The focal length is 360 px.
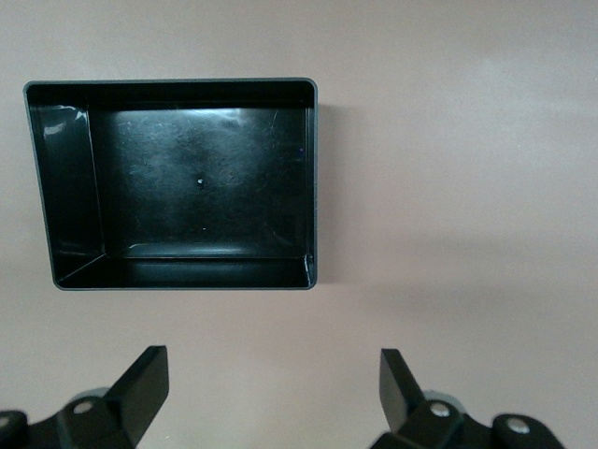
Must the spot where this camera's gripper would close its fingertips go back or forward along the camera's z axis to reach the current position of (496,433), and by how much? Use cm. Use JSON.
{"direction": "back", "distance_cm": 6.8}

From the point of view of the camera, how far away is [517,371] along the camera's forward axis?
1.866ft

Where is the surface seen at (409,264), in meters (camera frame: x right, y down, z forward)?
(0.161, 0.057, 0.536)

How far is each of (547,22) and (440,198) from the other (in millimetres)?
262

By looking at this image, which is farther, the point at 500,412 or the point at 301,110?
the point at 500,412

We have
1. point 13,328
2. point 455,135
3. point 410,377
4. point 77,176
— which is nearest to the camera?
point 410,377

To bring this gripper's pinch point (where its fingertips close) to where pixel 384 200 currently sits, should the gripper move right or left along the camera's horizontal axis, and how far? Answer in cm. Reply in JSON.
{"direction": "right", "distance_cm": 13.0}

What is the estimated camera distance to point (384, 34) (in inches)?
18.67

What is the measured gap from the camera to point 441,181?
1.679 ft

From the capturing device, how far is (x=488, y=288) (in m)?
0.54

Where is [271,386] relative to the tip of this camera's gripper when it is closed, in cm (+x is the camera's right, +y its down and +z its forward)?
(-3.7, 19.8, 41.4)

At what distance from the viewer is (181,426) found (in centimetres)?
59.3

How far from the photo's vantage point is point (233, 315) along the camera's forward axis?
0.56 meters

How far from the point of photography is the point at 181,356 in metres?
0.57

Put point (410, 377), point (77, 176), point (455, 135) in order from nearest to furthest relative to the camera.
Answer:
1. point (410, 377)
2. point (77, 176)
3. point (455, 135)

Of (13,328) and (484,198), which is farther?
(13,328)

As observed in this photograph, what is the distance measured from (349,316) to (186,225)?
27.7cm

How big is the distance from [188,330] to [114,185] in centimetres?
24.2

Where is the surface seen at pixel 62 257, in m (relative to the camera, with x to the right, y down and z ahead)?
(-0.289, 0.038, 0.432)

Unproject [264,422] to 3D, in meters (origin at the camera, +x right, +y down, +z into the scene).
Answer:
(-0.060, 0.322, 0.590)

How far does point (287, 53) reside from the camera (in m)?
0.48

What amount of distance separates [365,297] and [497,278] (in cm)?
19.9

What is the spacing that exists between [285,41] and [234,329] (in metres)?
0.42

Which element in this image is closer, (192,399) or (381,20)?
(381,20)

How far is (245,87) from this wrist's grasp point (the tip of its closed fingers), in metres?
0.32

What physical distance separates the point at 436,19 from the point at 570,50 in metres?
0.18

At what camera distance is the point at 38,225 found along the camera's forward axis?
530mm
